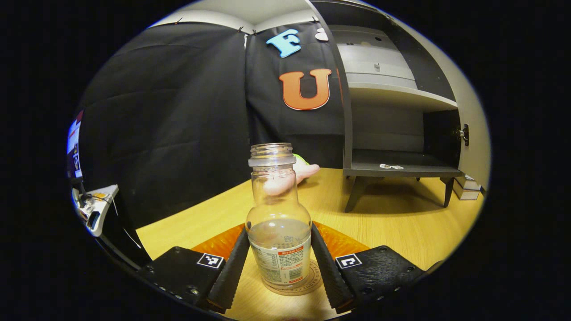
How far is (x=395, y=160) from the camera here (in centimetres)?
31.2

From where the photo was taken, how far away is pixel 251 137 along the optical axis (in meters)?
0.911

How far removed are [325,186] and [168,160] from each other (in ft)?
2.522

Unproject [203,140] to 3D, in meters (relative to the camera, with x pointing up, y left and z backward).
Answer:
(0.133, 0.449, -0.699)

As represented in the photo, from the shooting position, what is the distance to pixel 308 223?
11.4cm

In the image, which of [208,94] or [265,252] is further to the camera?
[208,94]

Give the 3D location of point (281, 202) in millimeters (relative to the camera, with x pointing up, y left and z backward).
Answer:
(-38, 2, -111)

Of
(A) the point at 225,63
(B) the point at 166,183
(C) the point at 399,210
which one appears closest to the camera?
(C) the point at 399,210

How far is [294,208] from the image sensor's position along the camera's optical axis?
0.371ft

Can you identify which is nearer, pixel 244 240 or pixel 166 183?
pixel 244 240

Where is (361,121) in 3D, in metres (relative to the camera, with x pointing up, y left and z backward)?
(0.168, -0.288, -0.457)

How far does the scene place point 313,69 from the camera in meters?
0.662

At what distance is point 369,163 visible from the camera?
0.307 meters

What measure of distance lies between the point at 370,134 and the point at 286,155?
48.8 centimetres

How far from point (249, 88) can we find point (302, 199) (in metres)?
0.840

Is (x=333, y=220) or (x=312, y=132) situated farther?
(x=312, y=132)

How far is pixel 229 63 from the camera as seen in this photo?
2.257 feet

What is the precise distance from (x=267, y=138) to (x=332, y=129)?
40.5 cm

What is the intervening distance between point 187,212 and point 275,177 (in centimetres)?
40.8

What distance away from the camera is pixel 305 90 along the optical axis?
69.9 cm

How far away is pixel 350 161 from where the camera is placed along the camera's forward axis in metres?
0.286

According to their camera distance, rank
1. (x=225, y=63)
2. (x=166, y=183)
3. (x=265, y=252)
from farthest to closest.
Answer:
(x=225, y=63) → (x=166, y=183) → (x=265, y=252)

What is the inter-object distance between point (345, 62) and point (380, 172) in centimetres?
54.7
